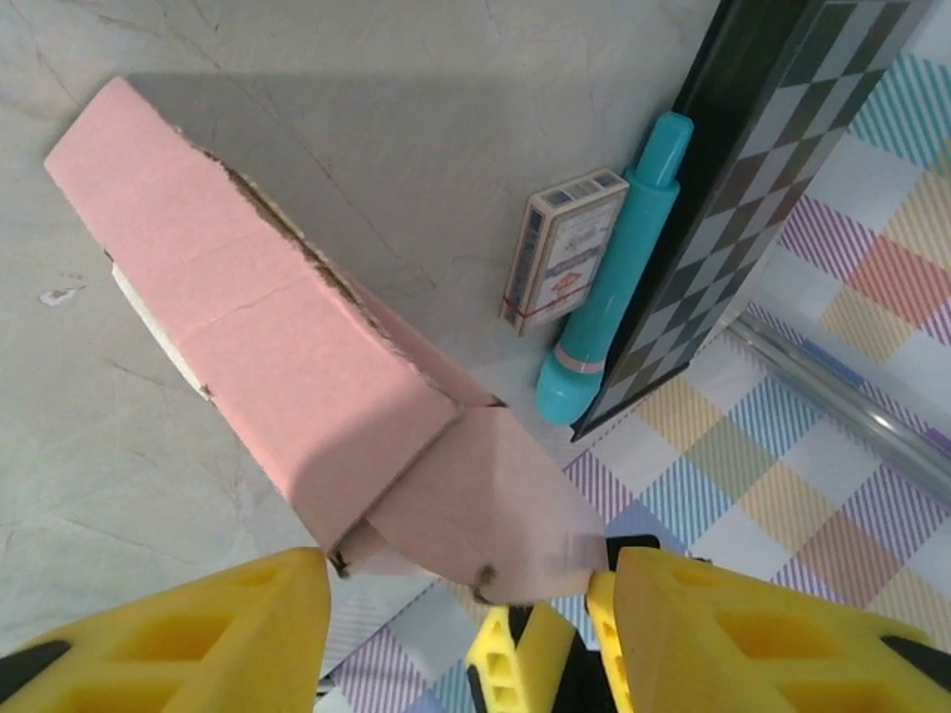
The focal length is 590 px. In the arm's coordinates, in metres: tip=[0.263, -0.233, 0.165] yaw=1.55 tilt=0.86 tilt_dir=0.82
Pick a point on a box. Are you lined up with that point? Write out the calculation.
Box: pixel (394, 456)
Spot straight below the gripper: (108, 149)
Error right in the image: about 0.001 m
Error up in the image: about 0.016 m (measured parallel to the ground, though from here the point appears below the landing spot)
Image right, in the arm's axes = (cos(yaw), sin(yaw)) = (cos(1.55), sin(1.55)) = (0.021, 1.000)
Image up, in the arm's axes = (-sin(yaw), cos(yaw)) = (-1.000, 0.021)
Move = error right * image right + error up * image up = 0.001 * (0.021, 1.000) + 0.016 * (-1.000, 0.021) = (-0.016, 0.001) m
New position = tip + move = (0.263, -0.233) + (-0.016, 0.001) = (0.247, -0.232) m
Length of the move = sqrt((-0.016)^2 + 0.001^2) = 0.016 m
Lined up (within 0.02 m)? 0.016 < 0.02, so yes
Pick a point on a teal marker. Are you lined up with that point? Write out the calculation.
Teal marker: pixel (572, 370)
Spot straight below the gripper: (108, 149)
Error right in the image: about 0.187 m
Error up in the image: about -0.252 m
Image right, in the arm's axes = (cos(yaw), sin(yaw)) = (cos(1.55), sin(1.55)) = (0.021, 1.000)
Image up, in the arm's axes = (-sin(yaw), cos(yaw)) = (-1.000, 0.021)
Move = error right * image right + error up * image up = 0.187 * (0.021, 1.000) + (-0.252) * (-1.000, 0.021) = (0.256, 0.182) m
New position = tip + move = (0.263, -0.233) + (0.256, 0.182) = (0.519, -0.051) m
Length of the move = sqrt(0.256^2 + 0.182^2) = 0.314 m
Lined up (within 0.02 m)? 0.314 >= 0.02, so no
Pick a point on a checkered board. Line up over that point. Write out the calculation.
Checkered board: pixel (829, 63)
Spot straight below the gripper: (108, 149)
Error right in the image: about 0.338 m
Error up in the image: about -0.077 m (measured parallel to the ground, though from here the point appears above the landing spot)
Image right, in the arm's axes = (cos(yaw), sin(yaw)) = (cos(1.55), sin(1.55)) = (0.021, 1.000)
Image up, in the arm's axes = (-sin(yaw), cos(yaw)) = (-1.000, 0.021)
Move = error right * image right + error up * image up = 0.338 * (0.021, 1.000) + (-0.077) * (-1.000, 0.021) = (0.084, 0.336) m
New position = tip + move = (0.263, -0.233) + (0.084, 0.336) = (0.347, 0.103) m
Length of the move = sqrt(0.084^2 + 0.336^2) = 0.346 m
Lined up to begin with (within 0.02 m)? 0.346 >= 0.02, so no
